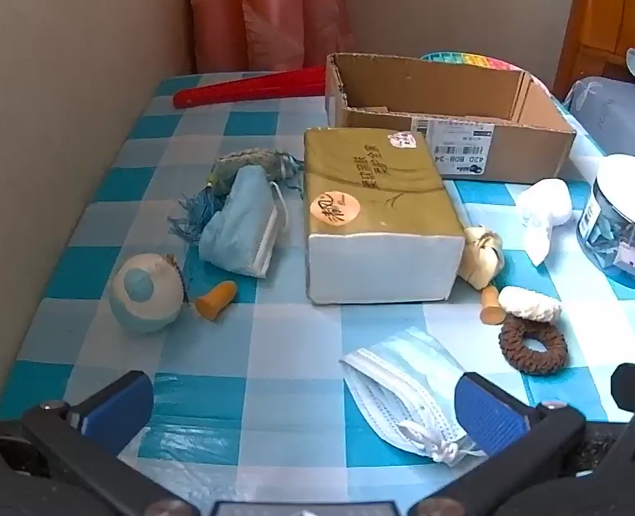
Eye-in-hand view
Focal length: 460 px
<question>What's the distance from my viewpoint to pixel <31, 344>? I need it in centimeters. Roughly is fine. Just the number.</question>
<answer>27</answer>
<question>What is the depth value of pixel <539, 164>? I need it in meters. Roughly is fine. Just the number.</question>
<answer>0.40</answer>
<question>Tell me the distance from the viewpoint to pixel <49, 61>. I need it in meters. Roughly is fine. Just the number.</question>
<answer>0.29</answer>
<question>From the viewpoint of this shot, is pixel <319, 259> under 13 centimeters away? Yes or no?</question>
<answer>No.</answer>
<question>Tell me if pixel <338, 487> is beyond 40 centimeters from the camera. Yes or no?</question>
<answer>No.</answer>
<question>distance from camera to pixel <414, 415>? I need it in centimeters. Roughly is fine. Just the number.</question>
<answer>21</answer>
